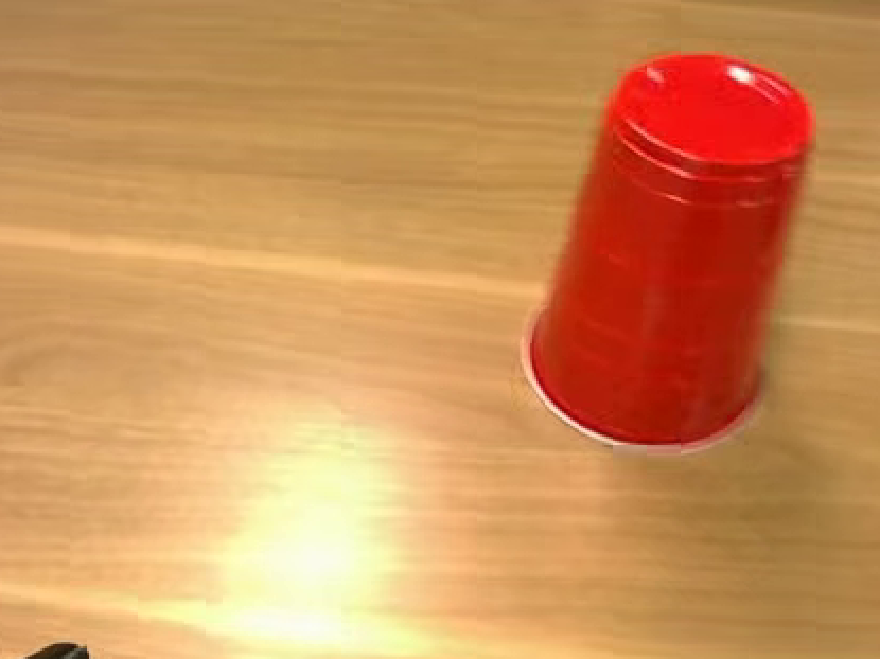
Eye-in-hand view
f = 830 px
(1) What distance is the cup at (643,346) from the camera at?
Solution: 28.0 centimeters
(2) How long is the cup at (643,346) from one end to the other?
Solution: 13.5 centimeters
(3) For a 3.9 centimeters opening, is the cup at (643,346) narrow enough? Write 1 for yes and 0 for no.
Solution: 0
